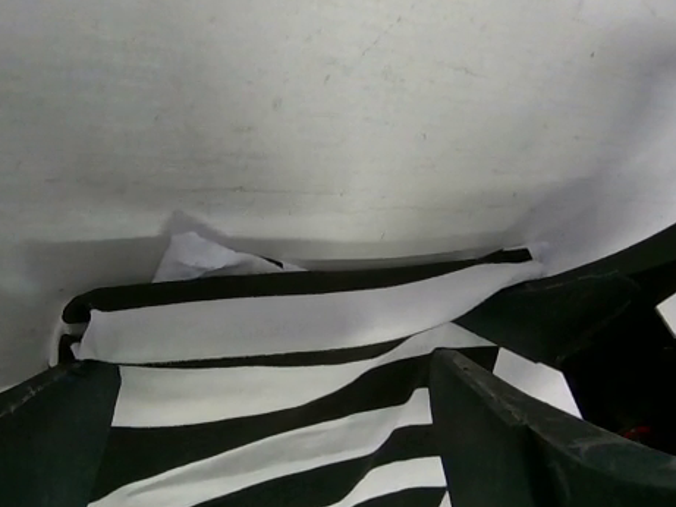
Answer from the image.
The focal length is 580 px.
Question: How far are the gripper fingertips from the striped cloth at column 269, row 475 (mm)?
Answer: 83

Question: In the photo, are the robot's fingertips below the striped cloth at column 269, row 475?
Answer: no

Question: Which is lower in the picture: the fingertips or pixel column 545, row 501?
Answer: pixel column 545, row 501

